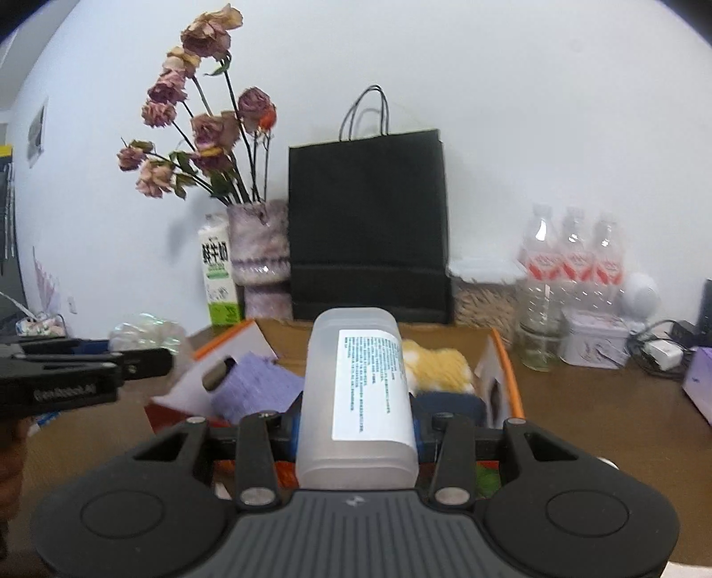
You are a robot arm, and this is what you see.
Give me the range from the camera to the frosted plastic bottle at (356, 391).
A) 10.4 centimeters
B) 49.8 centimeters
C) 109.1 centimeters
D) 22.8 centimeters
A)
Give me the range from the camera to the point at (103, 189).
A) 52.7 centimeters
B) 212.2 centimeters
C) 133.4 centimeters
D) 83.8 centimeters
D)
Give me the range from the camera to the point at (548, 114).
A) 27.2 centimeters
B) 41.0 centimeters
B)
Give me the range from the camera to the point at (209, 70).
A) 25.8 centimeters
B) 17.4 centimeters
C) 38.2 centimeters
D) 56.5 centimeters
D)
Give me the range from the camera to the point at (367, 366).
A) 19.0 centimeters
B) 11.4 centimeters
B)
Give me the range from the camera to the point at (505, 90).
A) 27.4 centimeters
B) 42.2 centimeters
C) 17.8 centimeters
B)
